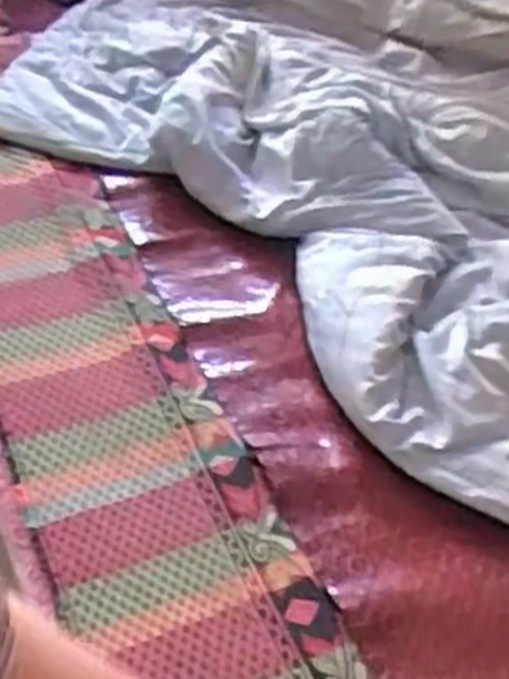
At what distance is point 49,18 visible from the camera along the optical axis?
1441 millimetres

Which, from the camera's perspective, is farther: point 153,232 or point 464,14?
point 464,14

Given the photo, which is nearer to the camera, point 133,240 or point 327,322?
point 327,322

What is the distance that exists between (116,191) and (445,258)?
39.4 cm

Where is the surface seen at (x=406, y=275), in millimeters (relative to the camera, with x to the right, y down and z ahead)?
(156, -65, 1067)

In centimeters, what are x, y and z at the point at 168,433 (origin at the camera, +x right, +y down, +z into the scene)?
(-8.3, 9.0, 94.8)

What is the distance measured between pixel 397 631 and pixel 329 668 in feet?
0.232

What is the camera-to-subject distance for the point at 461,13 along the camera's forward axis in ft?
4.800

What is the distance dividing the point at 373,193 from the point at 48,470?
1.618 ft

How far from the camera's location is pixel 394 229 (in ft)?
3.687

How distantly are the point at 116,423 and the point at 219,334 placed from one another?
165mm

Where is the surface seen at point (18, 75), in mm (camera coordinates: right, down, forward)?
(-309, -345, 1305)

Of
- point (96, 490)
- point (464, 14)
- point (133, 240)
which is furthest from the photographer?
point (464, 14)

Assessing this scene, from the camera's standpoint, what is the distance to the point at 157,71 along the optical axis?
129.7 centimetres

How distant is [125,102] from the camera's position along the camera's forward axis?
1.290m

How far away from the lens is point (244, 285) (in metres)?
1.112

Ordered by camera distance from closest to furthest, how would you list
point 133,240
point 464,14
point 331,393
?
1. point 331,393
2. point 133,240
3. point 464,14

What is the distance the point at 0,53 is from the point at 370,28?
0.535 m

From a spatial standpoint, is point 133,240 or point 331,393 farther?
point 133,240

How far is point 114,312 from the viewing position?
1063 millimetres

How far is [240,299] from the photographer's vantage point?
1.100 metres

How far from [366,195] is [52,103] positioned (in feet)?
1.425

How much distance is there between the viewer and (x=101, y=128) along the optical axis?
4.037ft
